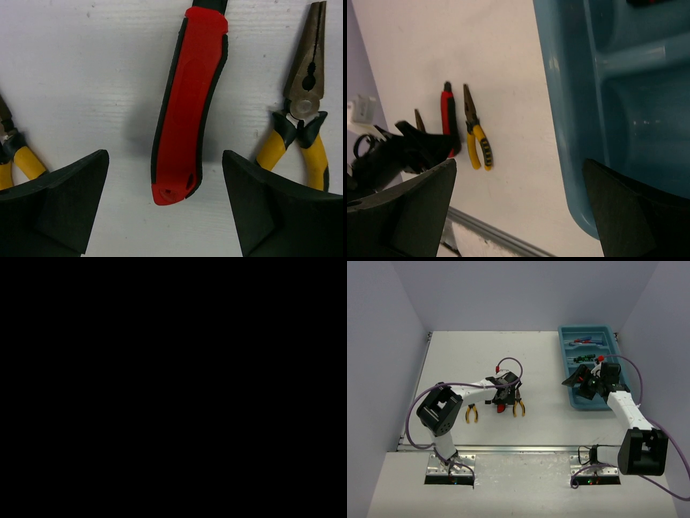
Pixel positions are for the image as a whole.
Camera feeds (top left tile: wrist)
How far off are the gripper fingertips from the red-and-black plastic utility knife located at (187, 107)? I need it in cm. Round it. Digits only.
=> 4
